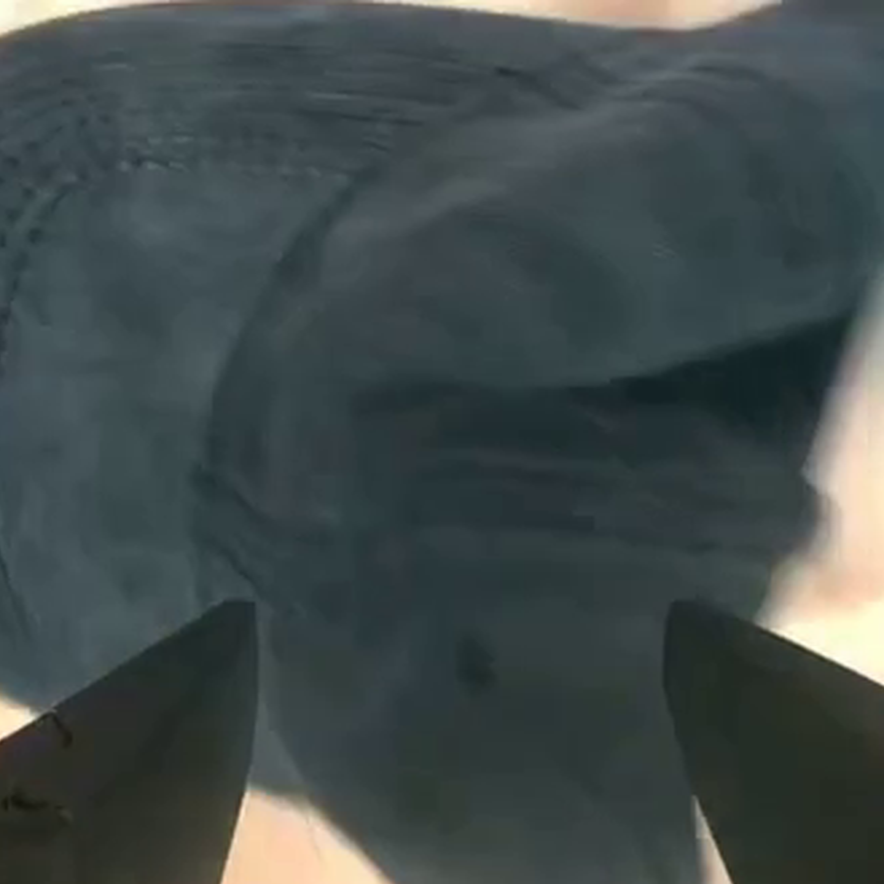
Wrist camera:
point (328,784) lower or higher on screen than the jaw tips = Lower
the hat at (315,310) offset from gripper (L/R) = Left: 22 mm
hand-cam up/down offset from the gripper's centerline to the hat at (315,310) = Up: 33 mm
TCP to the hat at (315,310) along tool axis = 46 mm
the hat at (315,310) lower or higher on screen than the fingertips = Higher
